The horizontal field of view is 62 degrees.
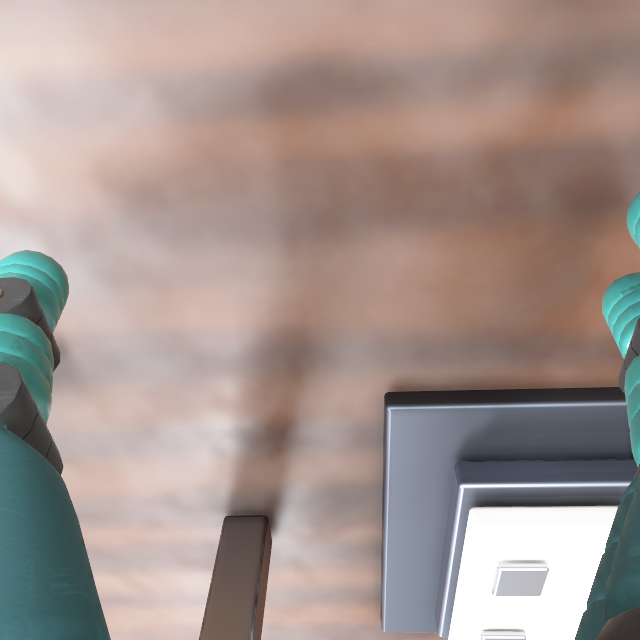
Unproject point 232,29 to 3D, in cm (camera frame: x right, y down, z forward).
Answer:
(-2.1, -7.0, 12.7)

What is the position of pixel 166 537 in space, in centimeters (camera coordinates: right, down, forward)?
(-7.1, 10.1, 24.5)

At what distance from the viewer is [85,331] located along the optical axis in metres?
0.180

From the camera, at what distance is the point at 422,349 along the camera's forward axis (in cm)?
18.0

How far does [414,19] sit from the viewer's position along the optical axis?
0.410 feet

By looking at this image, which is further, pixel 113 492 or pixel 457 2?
pixel 113 492

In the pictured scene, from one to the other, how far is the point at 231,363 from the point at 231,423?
0.030 m

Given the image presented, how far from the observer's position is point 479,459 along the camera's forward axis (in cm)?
19.8

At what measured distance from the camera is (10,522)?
0.201 ft

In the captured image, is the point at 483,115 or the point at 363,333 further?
the point at 363,333

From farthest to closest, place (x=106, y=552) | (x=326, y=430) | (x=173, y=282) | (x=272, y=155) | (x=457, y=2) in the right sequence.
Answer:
(x=106, y=552), (x=326, y=430), (x=173, y=282), (x=272, y=155), (x=457, y=2)

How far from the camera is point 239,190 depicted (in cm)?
15.0

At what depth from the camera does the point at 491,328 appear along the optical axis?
0.174 metres

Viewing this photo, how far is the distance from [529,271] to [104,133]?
12.9 centimetres

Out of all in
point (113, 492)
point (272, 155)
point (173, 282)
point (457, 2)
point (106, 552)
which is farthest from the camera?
point (106, 552)

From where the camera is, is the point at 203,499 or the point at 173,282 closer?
the point at 173,282

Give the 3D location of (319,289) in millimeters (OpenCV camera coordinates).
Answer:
(0, -10, 167)

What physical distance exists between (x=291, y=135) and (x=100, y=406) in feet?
0.412

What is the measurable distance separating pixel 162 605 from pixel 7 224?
21.8cm

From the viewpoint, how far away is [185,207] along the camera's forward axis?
153 millimetres

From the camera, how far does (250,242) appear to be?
159mm

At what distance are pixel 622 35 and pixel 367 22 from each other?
0.061 meters

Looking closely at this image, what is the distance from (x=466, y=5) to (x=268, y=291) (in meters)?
0.094
